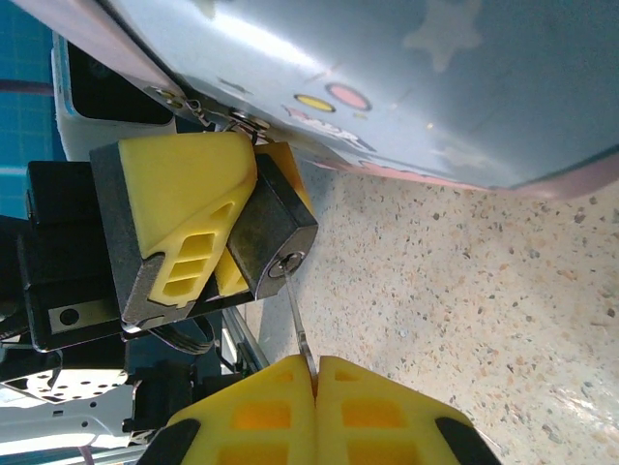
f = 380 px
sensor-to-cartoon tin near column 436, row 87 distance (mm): 39
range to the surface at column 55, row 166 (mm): 137
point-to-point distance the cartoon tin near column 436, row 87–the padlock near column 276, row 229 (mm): 63
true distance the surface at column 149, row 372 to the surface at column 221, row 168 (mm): 409
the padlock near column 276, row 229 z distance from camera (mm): 97
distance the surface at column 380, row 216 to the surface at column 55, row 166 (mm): 152
